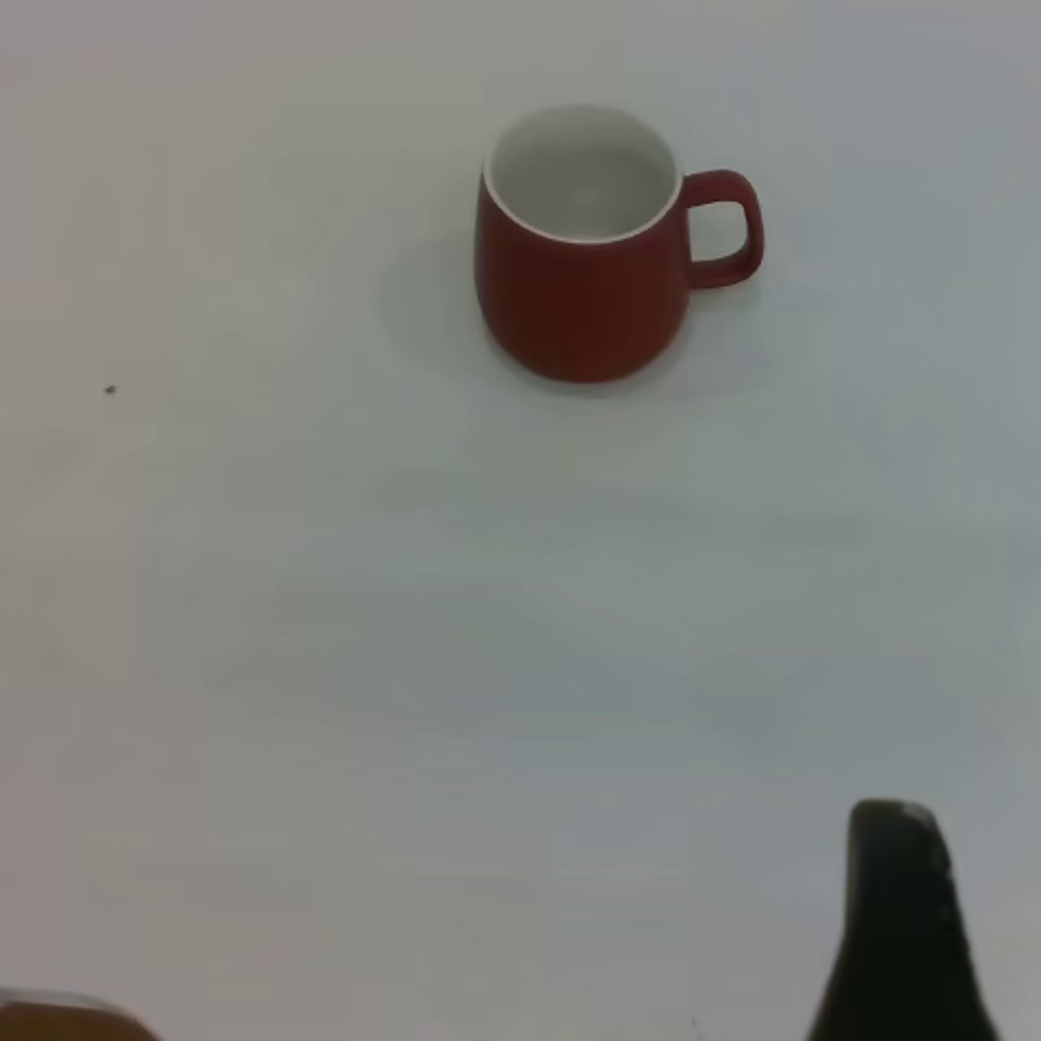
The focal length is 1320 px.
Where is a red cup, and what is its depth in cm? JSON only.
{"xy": [588, 272], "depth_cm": 52.0}
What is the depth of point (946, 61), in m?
0.68
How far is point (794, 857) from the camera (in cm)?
46.8
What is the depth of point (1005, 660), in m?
0.51
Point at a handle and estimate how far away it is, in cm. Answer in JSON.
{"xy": [718, 185], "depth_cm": 57.1}
